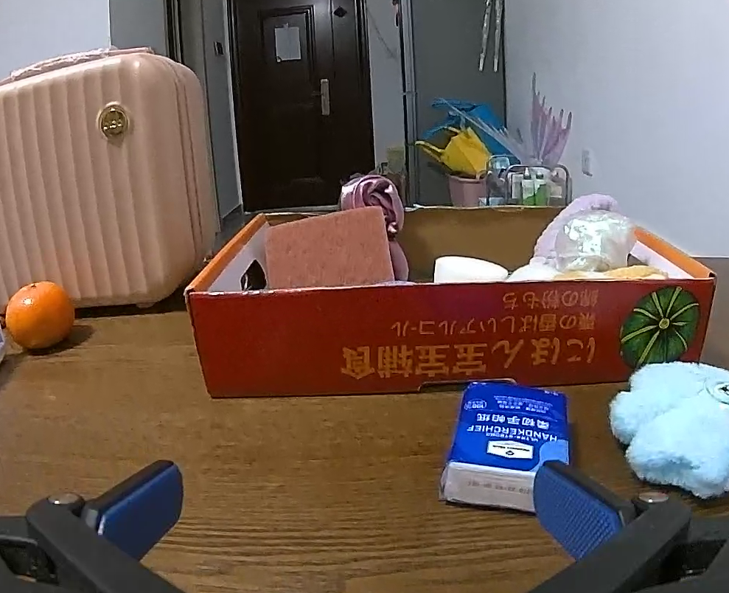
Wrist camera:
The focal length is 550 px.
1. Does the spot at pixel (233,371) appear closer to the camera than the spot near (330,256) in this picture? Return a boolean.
true
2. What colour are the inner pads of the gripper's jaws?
The pads are blue.
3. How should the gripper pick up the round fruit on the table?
Close the jaws gently around its sides so it isn't squashed or sent rolling.
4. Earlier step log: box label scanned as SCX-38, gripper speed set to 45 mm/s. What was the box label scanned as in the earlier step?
SCX-38
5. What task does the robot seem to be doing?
Putting tabletop items into a box
